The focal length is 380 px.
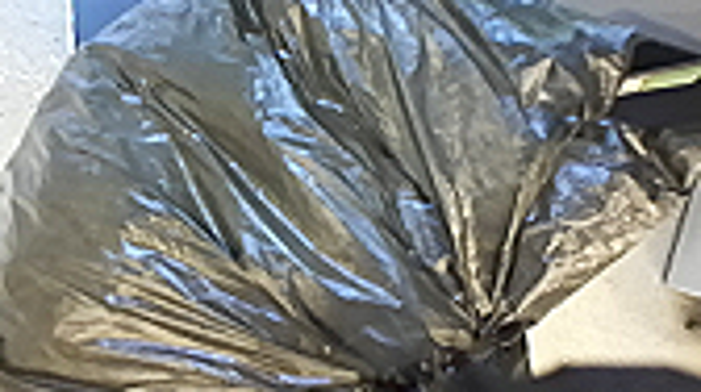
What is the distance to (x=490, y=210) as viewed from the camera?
12.4 centimetres

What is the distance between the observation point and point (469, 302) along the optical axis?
14.6cm

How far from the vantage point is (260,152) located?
0.131 metres

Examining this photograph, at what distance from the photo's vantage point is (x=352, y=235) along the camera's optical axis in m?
0.124

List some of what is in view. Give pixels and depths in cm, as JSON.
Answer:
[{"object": "trash bag", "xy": [277, 210], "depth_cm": 12.7}]

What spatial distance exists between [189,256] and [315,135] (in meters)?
0.059

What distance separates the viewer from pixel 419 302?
0.127 meters

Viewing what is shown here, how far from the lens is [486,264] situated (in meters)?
0.125

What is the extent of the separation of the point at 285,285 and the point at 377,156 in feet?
0.173

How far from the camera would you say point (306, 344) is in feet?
0.416

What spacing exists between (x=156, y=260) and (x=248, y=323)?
3.7cm

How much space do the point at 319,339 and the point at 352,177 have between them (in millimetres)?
56

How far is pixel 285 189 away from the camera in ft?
0.418

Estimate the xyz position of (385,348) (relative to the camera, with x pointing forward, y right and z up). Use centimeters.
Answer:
(13.0, 1.2, -5.2)

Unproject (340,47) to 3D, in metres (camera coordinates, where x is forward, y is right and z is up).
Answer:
(0.127, -0.003, 0.050)
